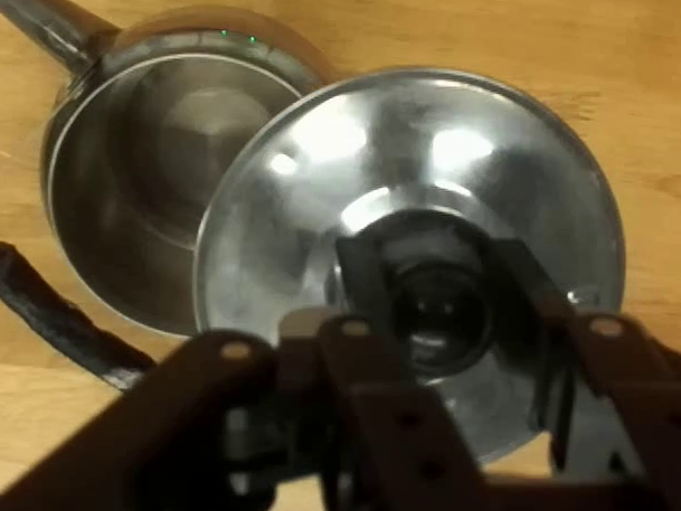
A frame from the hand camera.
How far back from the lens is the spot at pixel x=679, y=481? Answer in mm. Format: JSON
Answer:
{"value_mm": 91}
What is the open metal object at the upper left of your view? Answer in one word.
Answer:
Pot
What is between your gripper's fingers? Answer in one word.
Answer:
Knob
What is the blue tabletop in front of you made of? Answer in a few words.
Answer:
It's not blue; it's light brown wood.
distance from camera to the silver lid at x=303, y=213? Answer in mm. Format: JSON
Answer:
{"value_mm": 175}
